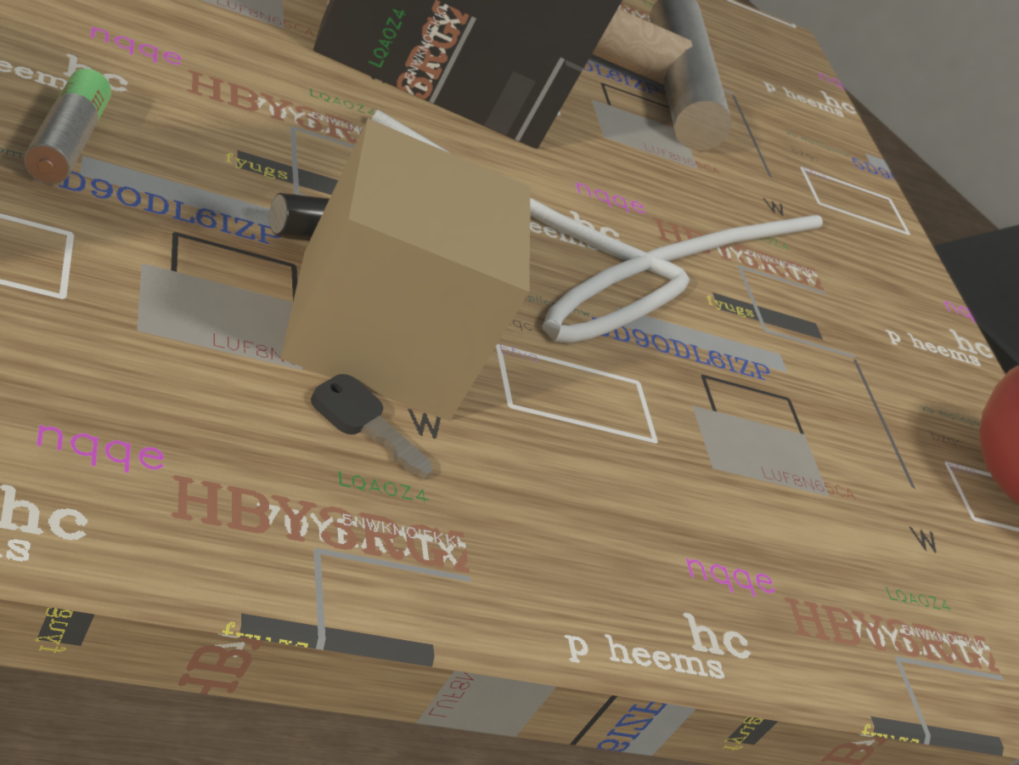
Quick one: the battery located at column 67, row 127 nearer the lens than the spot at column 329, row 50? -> yes
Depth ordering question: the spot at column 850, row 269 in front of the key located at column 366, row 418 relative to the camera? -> no
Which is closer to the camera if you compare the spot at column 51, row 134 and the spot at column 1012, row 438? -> the spot at column 51, row 134
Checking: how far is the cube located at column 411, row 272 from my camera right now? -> about 0.406 meters
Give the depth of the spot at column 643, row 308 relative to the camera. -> about 0.531 meters
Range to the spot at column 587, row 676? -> about 0.392 meters
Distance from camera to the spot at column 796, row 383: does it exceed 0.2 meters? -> yes
